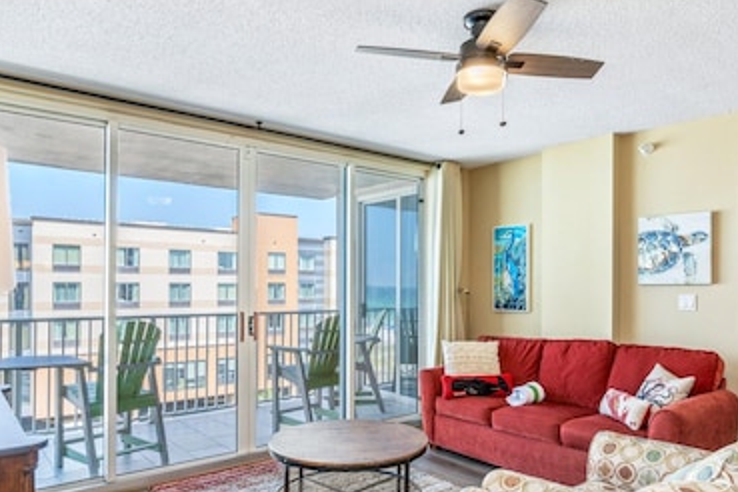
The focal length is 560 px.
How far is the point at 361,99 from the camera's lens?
357cm

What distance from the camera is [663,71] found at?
9.93 feet

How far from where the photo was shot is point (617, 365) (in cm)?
372

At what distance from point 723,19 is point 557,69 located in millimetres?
760

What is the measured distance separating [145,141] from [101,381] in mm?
1587

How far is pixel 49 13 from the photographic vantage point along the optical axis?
2.55 meters

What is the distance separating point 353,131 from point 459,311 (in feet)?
6.54

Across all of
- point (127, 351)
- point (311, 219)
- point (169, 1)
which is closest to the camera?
point (169, 1)

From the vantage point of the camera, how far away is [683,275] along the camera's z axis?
388cm

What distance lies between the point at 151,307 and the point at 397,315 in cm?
219

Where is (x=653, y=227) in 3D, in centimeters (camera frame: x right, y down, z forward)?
(212, -14, 408)

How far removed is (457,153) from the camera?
4.97 metres

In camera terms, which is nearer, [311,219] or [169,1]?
[169,1]

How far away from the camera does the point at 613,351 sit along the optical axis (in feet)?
12.6

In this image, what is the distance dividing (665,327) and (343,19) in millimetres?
3157

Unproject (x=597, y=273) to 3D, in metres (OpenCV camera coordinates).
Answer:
(1.78, 0.22, 4.28)

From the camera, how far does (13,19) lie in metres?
2.61

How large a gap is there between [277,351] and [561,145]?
9.36 ft

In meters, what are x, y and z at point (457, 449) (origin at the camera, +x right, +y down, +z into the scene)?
(0.63, 1.45, 3.89)

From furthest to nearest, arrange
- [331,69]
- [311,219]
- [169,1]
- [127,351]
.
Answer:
[311,219]
[127,351]
[331,69]
[169,1]

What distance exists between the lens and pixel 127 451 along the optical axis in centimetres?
380

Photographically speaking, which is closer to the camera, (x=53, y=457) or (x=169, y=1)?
(x=169, y=1)

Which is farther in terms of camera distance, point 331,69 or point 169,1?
point 331,69
